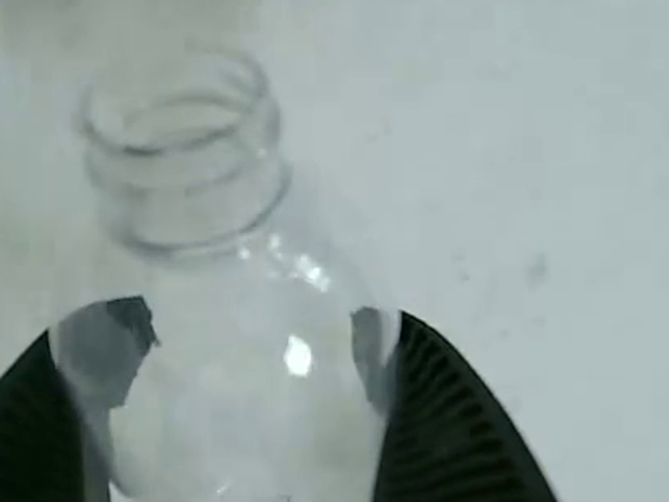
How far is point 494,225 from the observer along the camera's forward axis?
8.32 inches

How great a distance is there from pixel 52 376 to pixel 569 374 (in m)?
0.183

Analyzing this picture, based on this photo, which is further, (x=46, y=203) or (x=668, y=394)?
(x=668, y=394)

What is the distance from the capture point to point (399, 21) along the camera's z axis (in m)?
0.181

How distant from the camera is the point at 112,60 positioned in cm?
16.7

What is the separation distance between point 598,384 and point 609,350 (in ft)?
0.041

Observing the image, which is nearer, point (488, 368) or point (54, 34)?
point (54, 34)

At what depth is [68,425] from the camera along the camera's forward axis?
90 mm

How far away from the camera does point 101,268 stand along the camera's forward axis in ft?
0.524

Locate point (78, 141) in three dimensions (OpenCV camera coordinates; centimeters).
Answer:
(-6.2, -2.6, 17.2)

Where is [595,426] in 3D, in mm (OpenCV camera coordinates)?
(86, 58, 251)

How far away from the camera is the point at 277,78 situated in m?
0.179

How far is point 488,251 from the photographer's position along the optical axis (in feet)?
0.703

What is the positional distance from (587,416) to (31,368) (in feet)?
0.655

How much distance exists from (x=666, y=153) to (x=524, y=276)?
0.172 ft

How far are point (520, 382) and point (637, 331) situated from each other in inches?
1.60

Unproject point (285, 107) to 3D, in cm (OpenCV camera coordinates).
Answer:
(-1.2, -3.6, 18.2)

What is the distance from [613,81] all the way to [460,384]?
13.5 centimetres

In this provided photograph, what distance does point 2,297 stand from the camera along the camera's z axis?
18.1cm

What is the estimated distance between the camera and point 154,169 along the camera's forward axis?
15.7 cm
